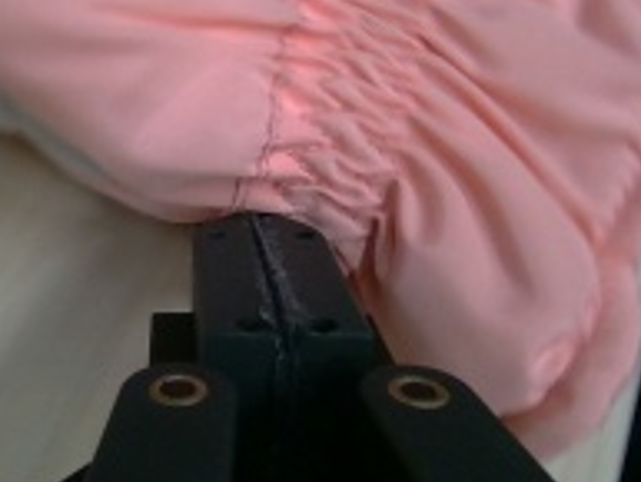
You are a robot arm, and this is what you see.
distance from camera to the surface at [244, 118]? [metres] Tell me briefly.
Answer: The surface at [244, 118] has a depth from the camera of 0.122 m.
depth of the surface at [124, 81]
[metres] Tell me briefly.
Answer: Along the camera's viewing axis, the surface at [124, 81] is 0.110 m out.
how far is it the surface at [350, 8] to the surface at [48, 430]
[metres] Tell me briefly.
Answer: The real-world distance between the surface at [350, 8] and the surface at [48, 430] is approximately 0.095 m.
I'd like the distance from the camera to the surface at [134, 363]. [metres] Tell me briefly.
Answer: The depth of the surface at [134, 363] is 0.122 m.
